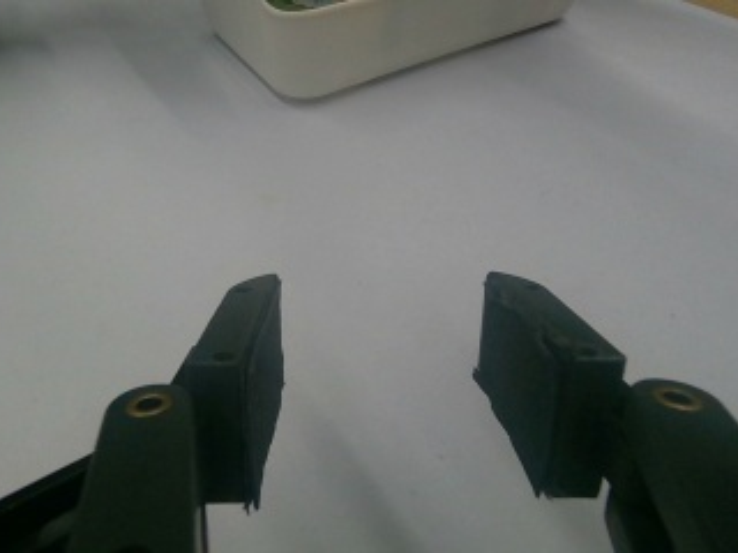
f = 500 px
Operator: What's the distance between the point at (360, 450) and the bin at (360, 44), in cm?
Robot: 19.9cm
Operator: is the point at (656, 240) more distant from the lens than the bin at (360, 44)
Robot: no
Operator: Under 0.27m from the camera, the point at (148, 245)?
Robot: yes
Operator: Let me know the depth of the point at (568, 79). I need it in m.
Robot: 0.290m
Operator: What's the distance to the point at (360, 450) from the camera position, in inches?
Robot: 5.8in
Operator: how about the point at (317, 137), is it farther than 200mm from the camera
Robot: yes
